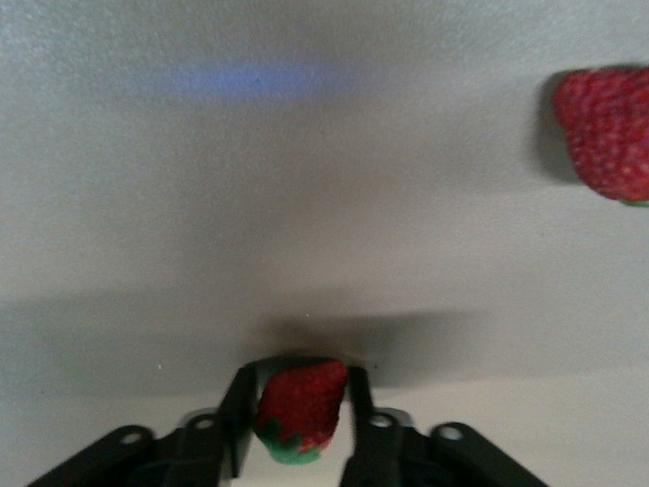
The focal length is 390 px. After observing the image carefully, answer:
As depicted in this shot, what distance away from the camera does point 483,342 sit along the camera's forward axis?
14.3 cm

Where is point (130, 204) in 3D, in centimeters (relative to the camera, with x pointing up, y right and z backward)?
(1.2, -5.9, -11.8)

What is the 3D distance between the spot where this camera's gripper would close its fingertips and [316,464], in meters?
0.055

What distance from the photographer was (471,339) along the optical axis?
0.469 feet

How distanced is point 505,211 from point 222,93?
86 millimetres

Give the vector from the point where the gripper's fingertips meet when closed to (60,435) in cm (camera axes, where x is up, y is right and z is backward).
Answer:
(-3.1, -11.6, -2.0)

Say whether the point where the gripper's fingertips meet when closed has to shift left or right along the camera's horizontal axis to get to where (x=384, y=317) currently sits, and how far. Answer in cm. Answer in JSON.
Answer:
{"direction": "right", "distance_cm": 3.1}

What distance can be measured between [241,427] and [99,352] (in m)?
0.066

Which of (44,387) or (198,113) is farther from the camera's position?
(44,387)

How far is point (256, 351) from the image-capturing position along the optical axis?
150mm

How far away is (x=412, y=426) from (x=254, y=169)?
0.092m

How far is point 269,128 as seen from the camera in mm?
104

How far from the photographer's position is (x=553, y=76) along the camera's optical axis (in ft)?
0.312

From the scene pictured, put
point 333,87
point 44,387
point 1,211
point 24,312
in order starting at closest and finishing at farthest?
point 333,87 → point 1,211 → point 24,312 → point 44,387

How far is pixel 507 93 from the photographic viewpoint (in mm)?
97

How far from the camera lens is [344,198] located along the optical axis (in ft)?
0.375

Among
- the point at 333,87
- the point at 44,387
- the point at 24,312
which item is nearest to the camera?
the point at 333,87

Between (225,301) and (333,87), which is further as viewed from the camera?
(225,301)

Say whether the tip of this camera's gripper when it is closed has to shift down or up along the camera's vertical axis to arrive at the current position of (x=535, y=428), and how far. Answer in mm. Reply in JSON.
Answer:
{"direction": "down", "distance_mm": 21}

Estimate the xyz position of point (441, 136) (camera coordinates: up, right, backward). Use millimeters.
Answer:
(29, 30, -104)

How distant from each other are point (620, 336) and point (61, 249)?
195 millimetres

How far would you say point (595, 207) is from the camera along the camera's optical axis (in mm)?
113

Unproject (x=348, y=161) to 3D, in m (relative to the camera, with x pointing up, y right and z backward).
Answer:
(0.023, 0.006, -0.108)

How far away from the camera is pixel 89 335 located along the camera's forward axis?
0.148 metres

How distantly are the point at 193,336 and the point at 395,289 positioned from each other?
0.077m

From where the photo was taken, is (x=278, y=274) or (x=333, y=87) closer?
(x=333, y=87)
